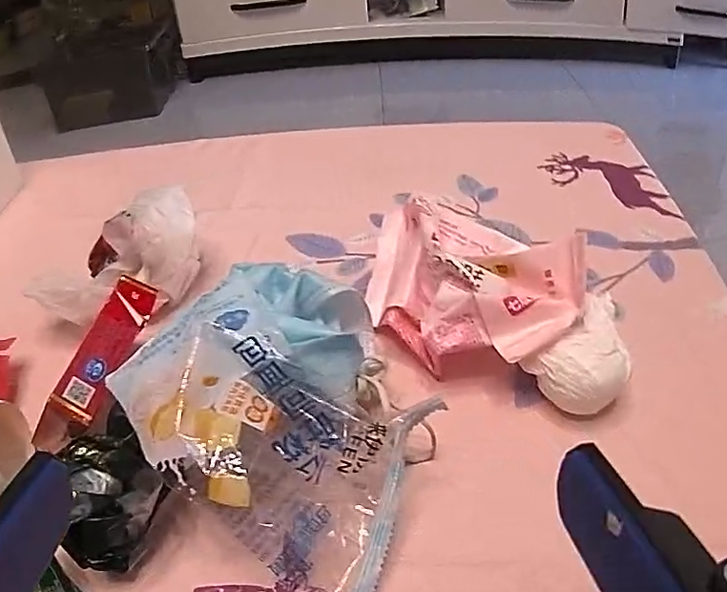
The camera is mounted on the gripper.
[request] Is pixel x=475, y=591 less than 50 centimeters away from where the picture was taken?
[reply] Yes.
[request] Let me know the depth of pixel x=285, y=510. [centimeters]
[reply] 20.6 centimeters.
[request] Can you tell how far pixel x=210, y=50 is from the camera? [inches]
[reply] 67.1 inches.
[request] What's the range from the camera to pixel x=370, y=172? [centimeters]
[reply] 45.5 centimeters.
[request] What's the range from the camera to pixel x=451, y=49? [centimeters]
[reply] 174.6 centimeters.
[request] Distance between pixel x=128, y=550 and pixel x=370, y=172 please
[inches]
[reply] 13.1 inches.
